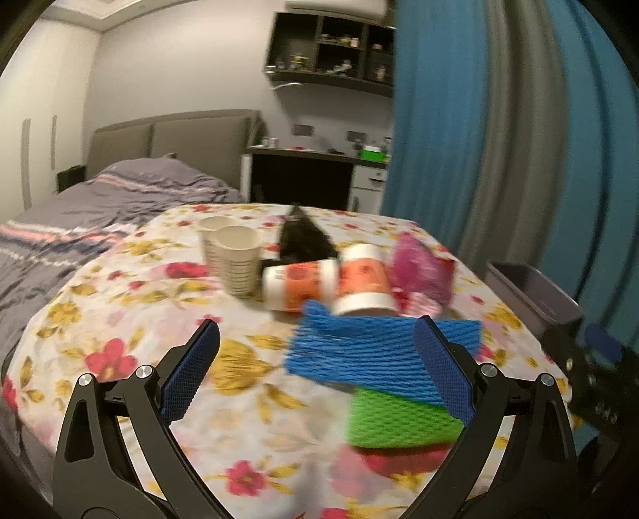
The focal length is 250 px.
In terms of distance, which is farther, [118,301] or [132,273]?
[132,273]

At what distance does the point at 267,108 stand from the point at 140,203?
1.294m

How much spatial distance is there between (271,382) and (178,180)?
1673mm

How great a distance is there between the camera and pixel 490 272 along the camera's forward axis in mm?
417

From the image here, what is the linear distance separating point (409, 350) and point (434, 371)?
119 millimetres

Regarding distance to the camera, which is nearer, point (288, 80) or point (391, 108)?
point (288, 80)

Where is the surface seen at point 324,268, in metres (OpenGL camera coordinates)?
(0.009, -0.017, -0.276)

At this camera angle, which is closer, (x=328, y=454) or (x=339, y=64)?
(x=328, y=454)

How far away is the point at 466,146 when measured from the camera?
671mm

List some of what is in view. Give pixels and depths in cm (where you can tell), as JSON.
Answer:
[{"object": "floral-cloth table", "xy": [120, 319], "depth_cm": 22.0}, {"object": "black wrapper", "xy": [304, 235], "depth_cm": 30.3}, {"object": "bed", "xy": [100, 207]}, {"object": "blue foam net", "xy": [359, 351]}, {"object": "pink plastic bag", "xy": [419, 267], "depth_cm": 23.7}, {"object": "desk", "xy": [315, 175], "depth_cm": 163.0}]

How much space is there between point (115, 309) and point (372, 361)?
0.315m

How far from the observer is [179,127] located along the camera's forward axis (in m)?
1.564

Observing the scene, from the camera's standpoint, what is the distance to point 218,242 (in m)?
0.306

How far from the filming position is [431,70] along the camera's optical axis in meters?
0.844

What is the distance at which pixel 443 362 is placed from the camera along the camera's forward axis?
7.7 cm

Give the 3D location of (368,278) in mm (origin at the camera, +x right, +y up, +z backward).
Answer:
(50, -24, -232)

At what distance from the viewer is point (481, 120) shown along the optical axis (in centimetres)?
55.5

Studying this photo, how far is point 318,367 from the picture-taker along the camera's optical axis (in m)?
0.210
